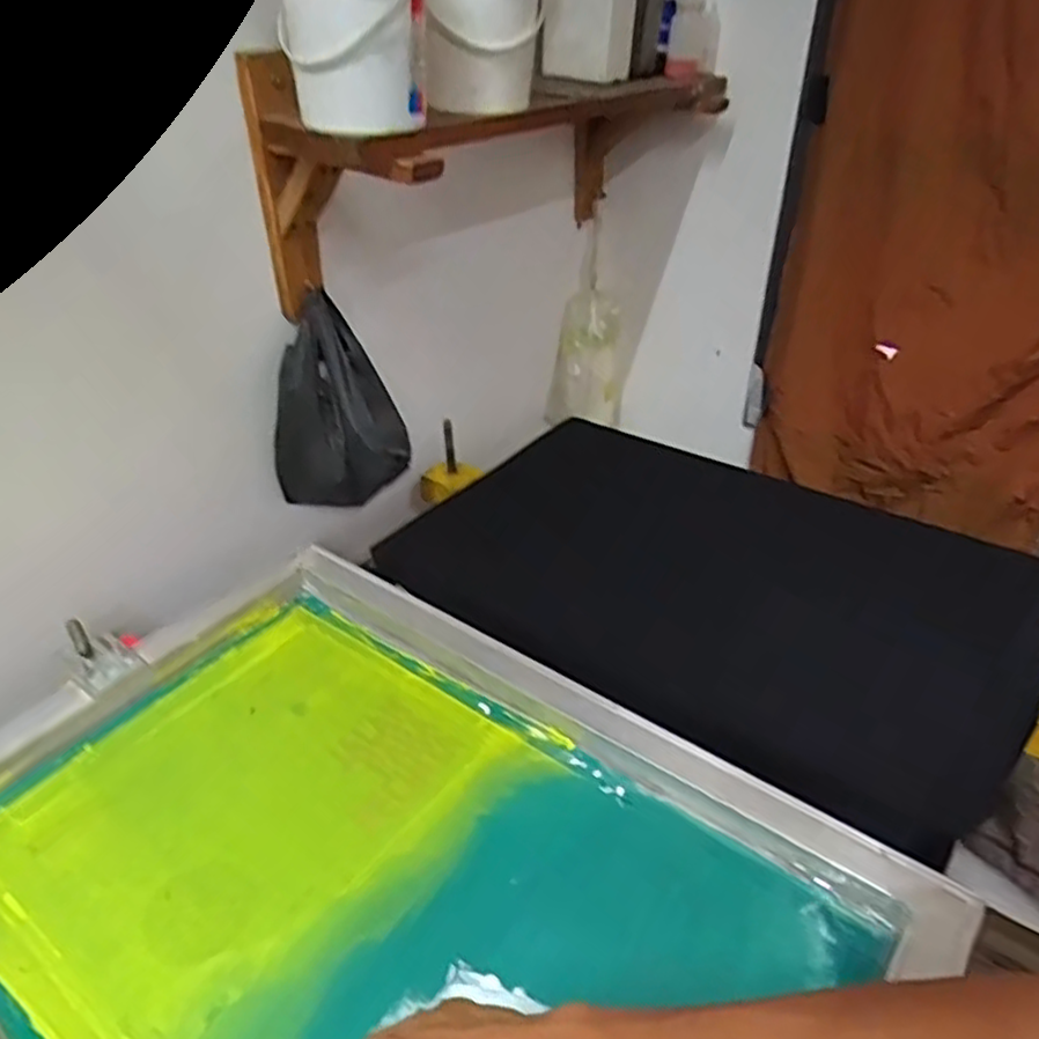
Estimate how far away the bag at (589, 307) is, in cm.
129.5
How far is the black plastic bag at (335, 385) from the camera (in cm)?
90.1
